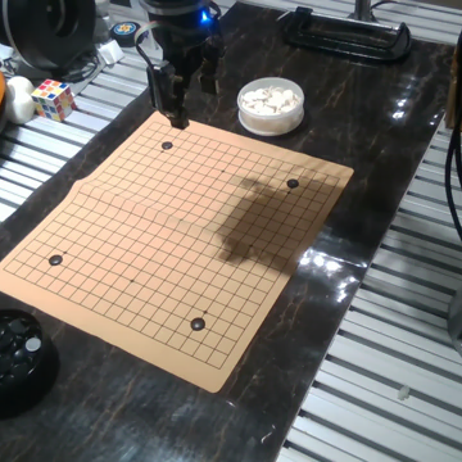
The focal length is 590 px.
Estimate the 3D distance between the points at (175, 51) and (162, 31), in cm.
2.9
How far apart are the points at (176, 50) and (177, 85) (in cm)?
4.6
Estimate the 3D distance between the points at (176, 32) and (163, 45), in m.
0.028
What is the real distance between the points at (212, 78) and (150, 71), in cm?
13.4
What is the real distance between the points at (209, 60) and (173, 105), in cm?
8.5
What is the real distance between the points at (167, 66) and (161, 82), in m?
0.024
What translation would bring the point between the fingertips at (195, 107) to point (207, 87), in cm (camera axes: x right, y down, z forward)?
1.4, -3.3, 2.2
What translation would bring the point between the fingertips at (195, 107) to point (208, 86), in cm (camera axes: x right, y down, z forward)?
1.6, -3.4, 1.9
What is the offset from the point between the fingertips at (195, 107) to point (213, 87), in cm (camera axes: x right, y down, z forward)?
2.4, -3.1, 1.6
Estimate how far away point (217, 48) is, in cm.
82.2
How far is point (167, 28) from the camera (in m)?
0.710
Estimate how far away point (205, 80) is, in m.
0.851
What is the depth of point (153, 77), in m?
0.732
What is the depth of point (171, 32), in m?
0.712
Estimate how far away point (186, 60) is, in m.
0.756
